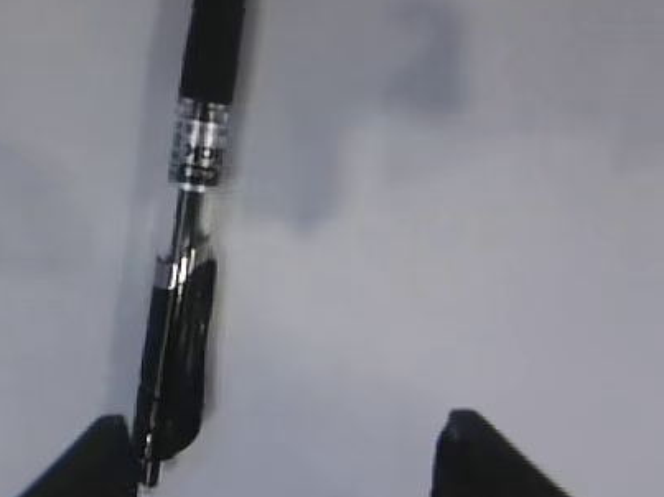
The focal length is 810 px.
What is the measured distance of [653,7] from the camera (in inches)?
7.17

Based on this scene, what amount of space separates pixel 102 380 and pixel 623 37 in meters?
0.144

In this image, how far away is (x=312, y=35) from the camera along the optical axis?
0.178 m

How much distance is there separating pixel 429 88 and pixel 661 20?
0.170 feet

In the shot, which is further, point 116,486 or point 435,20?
point 435,20

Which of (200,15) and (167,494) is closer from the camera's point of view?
(200,15)

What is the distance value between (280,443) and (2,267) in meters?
0.080

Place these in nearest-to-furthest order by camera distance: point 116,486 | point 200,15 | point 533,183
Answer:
1. point 116,486
2. point 200,15
3. point 533,183

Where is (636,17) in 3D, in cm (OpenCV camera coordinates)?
(6.6, -5.0, 18.2)

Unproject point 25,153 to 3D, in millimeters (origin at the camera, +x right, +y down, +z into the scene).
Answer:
(-69, -21, 179)

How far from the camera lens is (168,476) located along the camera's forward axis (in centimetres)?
20.3

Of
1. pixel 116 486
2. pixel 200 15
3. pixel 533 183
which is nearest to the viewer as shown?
pixel 116 486

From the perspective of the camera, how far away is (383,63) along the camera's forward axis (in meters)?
0.181

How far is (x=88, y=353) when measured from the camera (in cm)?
19.3

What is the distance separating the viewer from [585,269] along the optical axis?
0.197m

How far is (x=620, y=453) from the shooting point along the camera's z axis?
210 millimetres

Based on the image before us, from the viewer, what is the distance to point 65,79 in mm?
176

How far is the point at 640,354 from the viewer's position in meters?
0.204

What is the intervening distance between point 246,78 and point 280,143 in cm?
1.6

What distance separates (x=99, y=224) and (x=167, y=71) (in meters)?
0.038

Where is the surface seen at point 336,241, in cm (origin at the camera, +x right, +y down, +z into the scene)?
(0.1, -0.2, 19.0)

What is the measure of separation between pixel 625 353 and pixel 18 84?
15.6 cm

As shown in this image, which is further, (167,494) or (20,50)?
(167,494)
